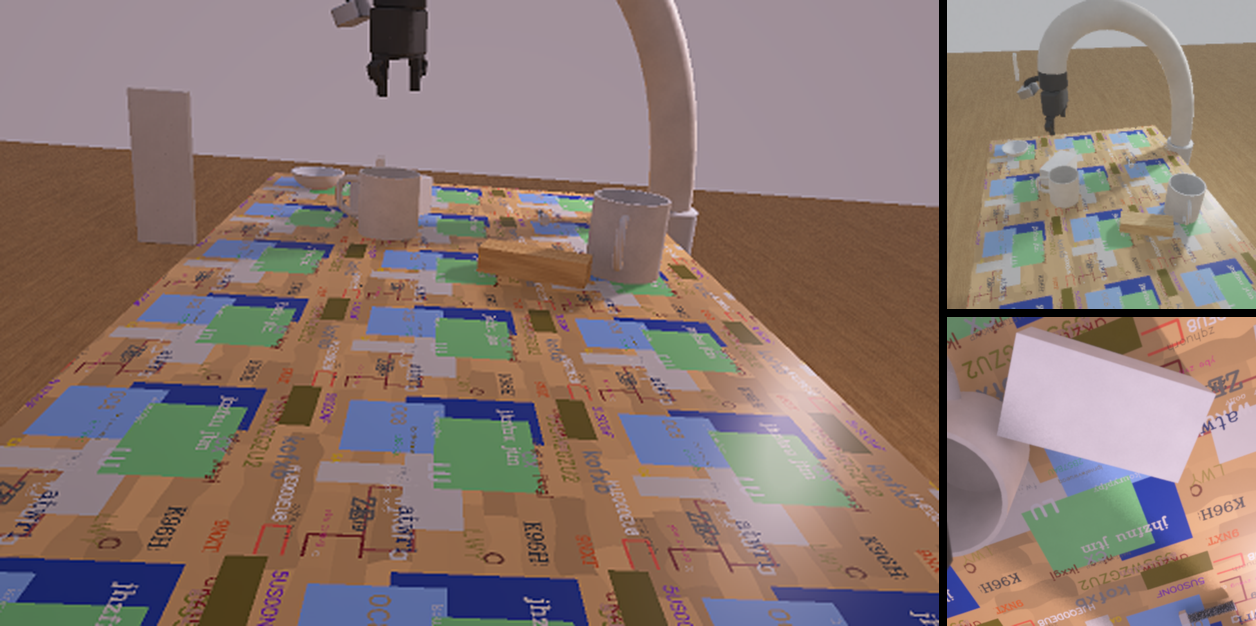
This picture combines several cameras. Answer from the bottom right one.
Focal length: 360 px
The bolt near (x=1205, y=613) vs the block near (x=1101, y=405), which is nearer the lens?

the block

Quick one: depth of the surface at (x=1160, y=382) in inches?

around 7.8 inches

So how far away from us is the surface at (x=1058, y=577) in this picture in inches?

around 12.6 inches

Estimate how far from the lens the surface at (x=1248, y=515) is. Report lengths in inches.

around 11.7 inches

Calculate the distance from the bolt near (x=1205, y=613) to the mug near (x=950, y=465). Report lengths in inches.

around 9.9 inches

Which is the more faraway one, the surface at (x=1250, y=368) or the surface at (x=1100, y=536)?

the surface at (x=1100, y=536)

